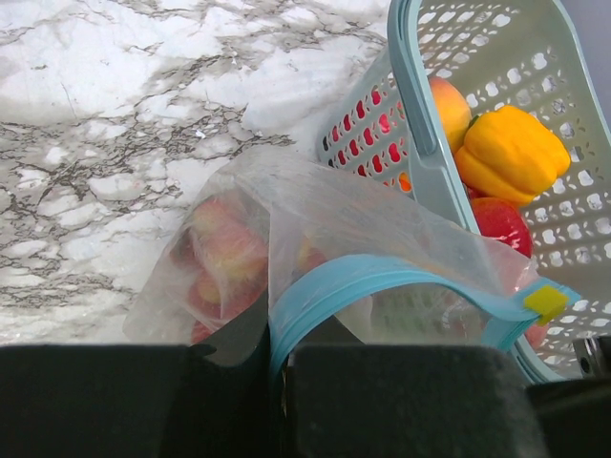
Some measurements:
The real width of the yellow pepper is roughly 8.0 centimetres.
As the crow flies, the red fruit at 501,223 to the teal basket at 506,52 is 15.9 centimetres.
